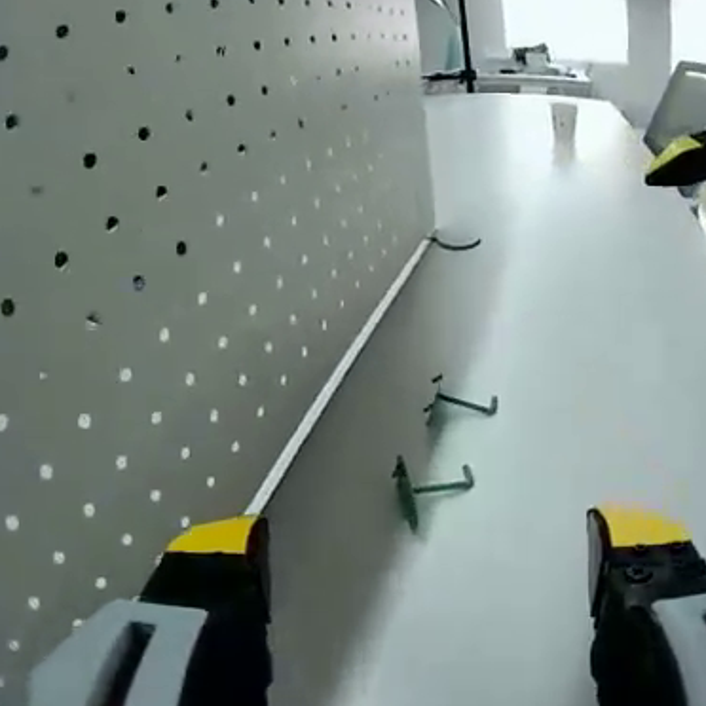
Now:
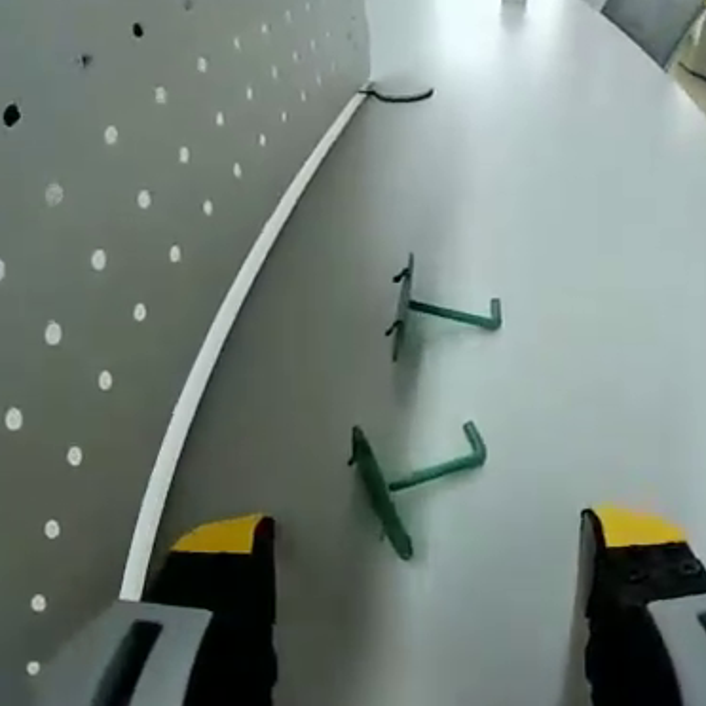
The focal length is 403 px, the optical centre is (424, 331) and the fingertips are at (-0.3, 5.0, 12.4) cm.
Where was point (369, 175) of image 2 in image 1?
[425, 310]
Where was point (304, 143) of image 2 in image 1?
[370, 297]
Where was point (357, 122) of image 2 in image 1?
[418, 272]
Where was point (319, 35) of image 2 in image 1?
[384, 176]
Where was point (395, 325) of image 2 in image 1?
[430, 406]
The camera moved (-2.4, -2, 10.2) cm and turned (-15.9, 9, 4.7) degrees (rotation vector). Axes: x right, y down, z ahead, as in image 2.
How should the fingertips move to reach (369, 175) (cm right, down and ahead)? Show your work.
Match in image 1: (425, 310)
Lens distortion: too large to triangulate
Depth by eye ≈ 22.5 cm
Right of the camera ≈ -3.3 cm
Down from the camera ≈ -9.2 cm
From the fingertips = (right, down, depth) − fingertips = (-3.3, -9.2, 22.5) − (-0.3, 5.0, 12.4) = (-3.0, -14.2, 10.1) cm
Between the fingers? no
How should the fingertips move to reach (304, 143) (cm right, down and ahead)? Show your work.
Match in image 1: (370, 297)
Lens distortion: too large to triangulate
Depth by eye ≈ 21.2 cm
Right of the camera ≈ -7.1 cm
Down from the camera ≈ -11.1 cm
From the fingertips = (right, down, depth) − fingertips = (-7.1, -11.1, 21.2) − (-0.3, 5.0, 12.4) = (-6.8, -16.1, 8.8) cm
Between the fingers? no
